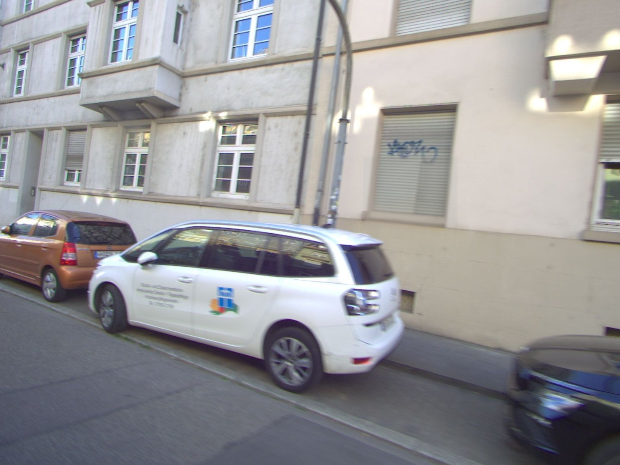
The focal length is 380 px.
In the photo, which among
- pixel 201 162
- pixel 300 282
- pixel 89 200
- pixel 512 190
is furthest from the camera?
pixel 89 200

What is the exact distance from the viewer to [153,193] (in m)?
10.7

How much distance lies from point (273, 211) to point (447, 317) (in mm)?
4143

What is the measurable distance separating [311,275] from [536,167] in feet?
14.6

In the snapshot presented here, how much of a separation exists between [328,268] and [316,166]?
4.44 meters

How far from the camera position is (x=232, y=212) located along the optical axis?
30.1 ft

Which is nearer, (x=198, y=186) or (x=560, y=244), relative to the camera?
(x=560, y=244)

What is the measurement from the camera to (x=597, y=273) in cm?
568

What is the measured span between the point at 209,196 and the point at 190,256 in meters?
4.65

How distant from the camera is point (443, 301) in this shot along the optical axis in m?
6.64

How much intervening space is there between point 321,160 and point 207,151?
328cm

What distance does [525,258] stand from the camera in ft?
20.1

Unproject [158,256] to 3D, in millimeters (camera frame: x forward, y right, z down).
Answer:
(4951, -1984, 299)

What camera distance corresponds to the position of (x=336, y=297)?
3798mm

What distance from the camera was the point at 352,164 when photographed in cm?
774

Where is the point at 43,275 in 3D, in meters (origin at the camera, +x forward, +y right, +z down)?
(6.44, -4.59, 0.71)

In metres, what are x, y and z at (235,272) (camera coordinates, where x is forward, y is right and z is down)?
(4.26, -0.83, 0.43)

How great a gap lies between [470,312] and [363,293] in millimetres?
3483

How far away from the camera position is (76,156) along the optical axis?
1297cm

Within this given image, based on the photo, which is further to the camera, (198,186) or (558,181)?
(198,186)

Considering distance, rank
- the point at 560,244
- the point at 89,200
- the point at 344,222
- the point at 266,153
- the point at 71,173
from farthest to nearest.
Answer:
the point at 71,173
the point at 89,200
the point at 266,153
the point at 344,222
the point at 560,244

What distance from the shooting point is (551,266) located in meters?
5.95

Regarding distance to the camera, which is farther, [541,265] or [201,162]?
[201,162]
